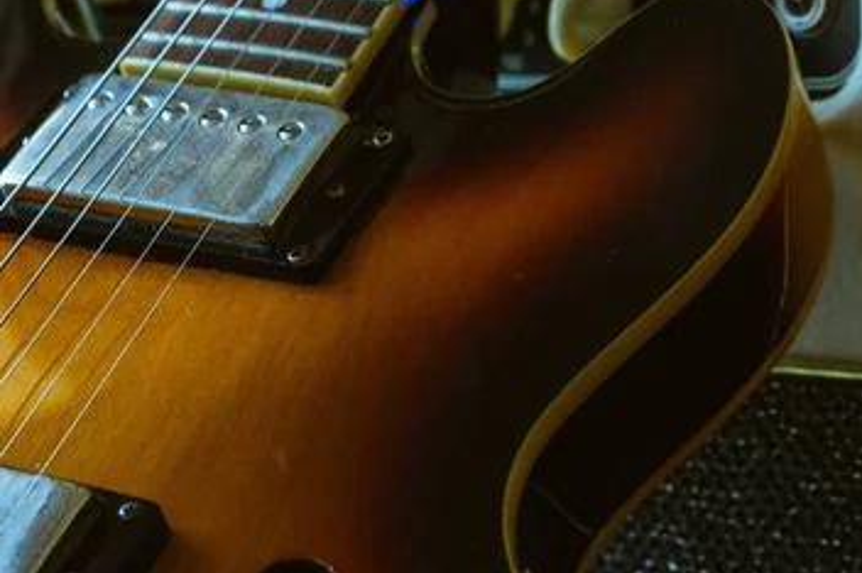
what is distance between the fret wire seen at (246,47) and pixel (128,317)
I need it in m.
Answer:
0.088 metres
Give the depth of the fret wire seen at (246,47) relative to the camera. I need it in m.
Answer:
0.694 metres
distance pixel (221,111) and pixel (304,224)
I need it in m.
Answer:
0.048 metres
How far into the scene is pixel (128,317), counting from the camera in m?
Answer:
0.647 metres
Checking: how far is pixel (535,444) from my camera right now in m?
Answer:
0.606 metres
In this image, is pixel (221,111) over 1.2 metres away from the camera? Answer yes or no.
Answer:
no
